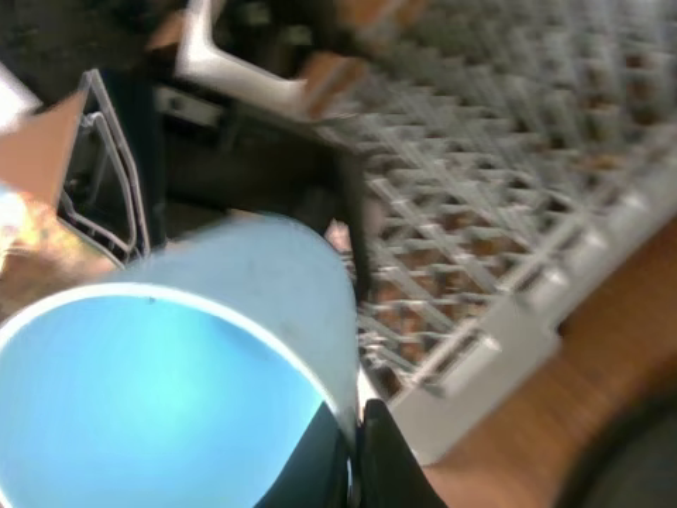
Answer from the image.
Q: Please report the distance between the lens and the surface at (x=429, y=112).
A: Maybe 0.607 metres.
Q: Camera distance of the surface at (x=598, y=182)?
A: About 0.416 metres from the camera.
Q: The surface at (x=117, y=194) is it farther from camera than the surface at (x=656, y=95)? (yes/no)
A: no
Q: does the surface at (x=674, y=381) sit closer to the lens than the surface at (x=392, y=120) does
(yes/no)
A: yes
Q: Tell me if the surface at (x=326, y=184) is beyond 0.37 metres from the camera. (yes/no)
A: no
